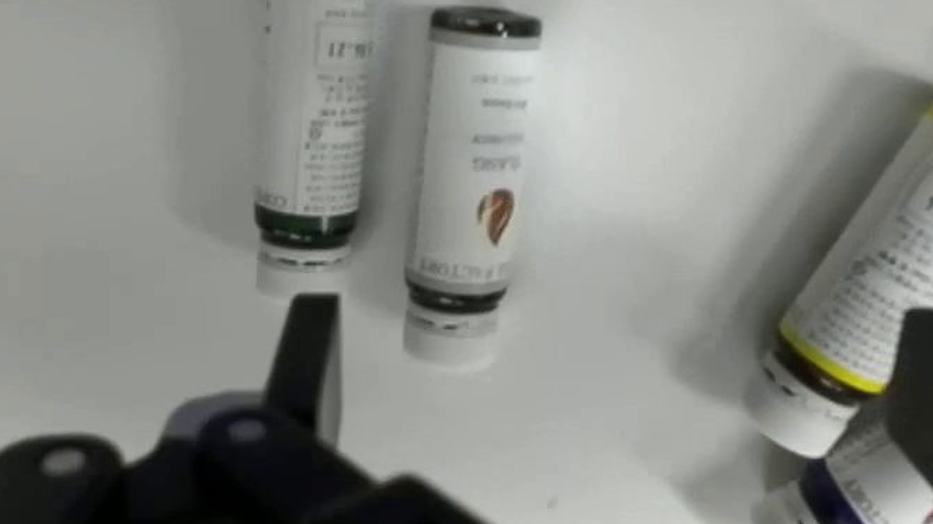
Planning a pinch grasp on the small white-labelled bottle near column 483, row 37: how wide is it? Approximately 2.3 centimetres.
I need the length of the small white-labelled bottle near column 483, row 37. Approximately 8.1 centimetres.
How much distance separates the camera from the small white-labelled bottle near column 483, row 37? Approximately 21.4 centimetres.
